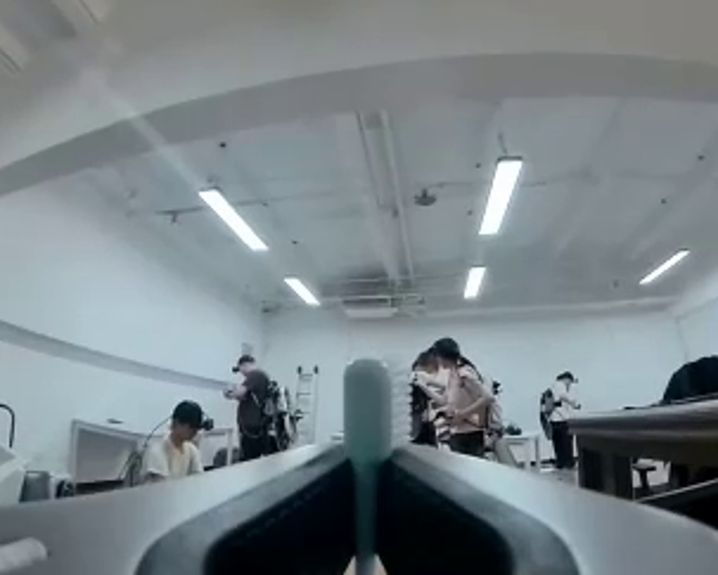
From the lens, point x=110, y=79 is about 4.4 ft away.
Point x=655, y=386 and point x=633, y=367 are 1.4 ft apart.
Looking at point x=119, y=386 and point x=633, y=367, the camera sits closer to point x=119, y=386.
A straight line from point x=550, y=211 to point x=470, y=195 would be 3.6 ft long.
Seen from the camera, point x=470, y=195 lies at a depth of 12.6 ft.
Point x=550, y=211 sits 12.9 ft from the camera.
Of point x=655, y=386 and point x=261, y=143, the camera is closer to point x=261, y=143.
